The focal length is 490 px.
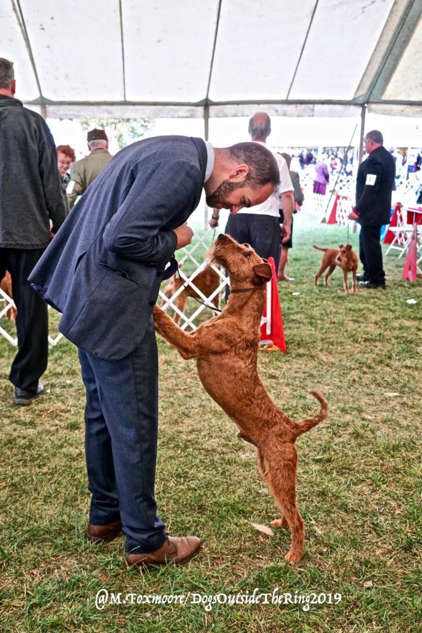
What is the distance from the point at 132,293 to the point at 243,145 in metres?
0.67

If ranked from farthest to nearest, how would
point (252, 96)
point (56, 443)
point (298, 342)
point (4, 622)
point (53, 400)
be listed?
point (252, 96) > point (298, 342) > point (53, 400) > point (56, 443) > point (4, 622)

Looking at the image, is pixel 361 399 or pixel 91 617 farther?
pixel 361 399

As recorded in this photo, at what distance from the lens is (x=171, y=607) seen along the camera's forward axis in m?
2.01

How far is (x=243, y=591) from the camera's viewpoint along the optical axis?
2.11m

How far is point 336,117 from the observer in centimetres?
1102

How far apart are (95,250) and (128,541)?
1282 millimetres

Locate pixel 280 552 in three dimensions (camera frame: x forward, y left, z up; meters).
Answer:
(2.36, -0.33, -1.13)

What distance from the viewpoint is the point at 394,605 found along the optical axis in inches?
80.4

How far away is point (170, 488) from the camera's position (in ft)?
9.25

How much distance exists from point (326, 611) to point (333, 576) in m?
0.20

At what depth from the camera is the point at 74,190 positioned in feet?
19.7

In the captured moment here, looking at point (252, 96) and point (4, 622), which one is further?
point (252, 96)

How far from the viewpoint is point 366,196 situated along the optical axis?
757cm

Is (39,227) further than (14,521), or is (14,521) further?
(39,227)

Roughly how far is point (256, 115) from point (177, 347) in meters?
3.47

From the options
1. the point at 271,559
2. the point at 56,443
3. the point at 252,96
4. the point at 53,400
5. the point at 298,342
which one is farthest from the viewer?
the point at 252,96

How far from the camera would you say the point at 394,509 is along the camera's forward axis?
2.66 meters

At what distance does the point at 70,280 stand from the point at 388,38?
32.4ft

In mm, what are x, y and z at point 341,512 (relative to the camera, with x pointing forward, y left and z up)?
(2646, -705, -1057)

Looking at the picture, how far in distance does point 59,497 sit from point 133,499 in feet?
3.02

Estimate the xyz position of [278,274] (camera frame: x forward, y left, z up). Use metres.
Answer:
(8.07, -1.11, 0.68)

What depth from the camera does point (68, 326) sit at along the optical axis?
1772 millimetres
